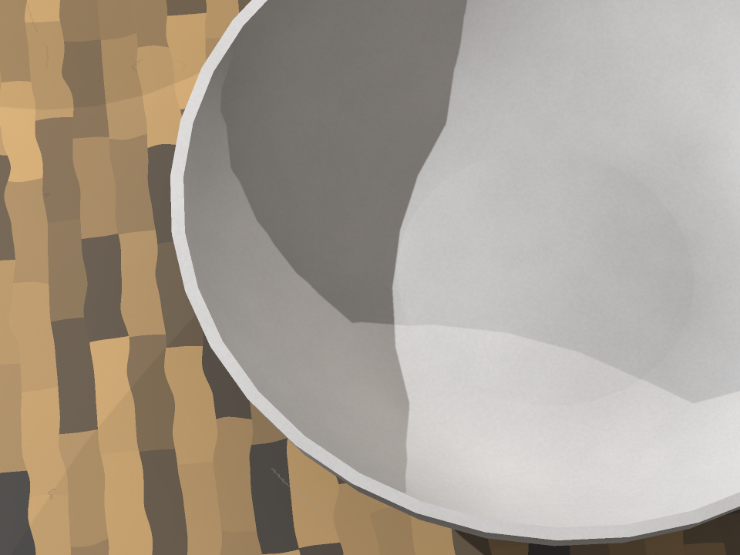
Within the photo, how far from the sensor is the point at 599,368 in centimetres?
67.7

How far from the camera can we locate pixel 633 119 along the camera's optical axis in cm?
71.1

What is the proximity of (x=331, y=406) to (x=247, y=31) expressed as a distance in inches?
3.64

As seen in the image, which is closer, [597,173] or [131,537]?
[131,537]

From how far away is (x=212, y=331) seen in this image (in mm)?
636

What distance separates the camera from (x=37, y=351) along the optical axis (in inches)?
26.84

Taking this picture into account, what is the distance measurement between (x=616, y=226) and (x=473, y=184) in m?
0.036

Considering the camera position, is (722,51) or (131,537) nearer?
(131,537)

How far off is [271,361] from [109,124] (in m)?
0.091

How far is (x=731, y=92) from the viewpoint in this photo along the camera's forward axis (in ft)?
2.310

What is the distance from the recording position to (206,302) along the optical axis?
25.28 inches

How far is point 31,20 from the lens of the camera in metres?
0.730

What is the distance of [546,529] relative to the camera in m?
0.613

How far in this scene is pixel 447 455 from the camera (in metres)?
0.659

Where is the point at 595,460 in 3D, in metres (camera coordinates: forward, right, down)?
(0.662, 0.052, 0.042)

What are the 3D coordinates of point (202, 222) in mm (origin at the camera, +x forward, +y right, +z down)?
(663, -39, -13)

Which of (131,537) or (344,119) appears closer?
(131,537)

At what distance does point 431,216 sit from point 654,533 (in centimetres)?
11.6

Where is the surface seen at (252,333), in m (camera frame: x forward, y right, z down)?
(0.659, -0.027, 0.013)

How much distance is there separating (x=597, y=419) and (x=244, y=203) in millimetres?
97
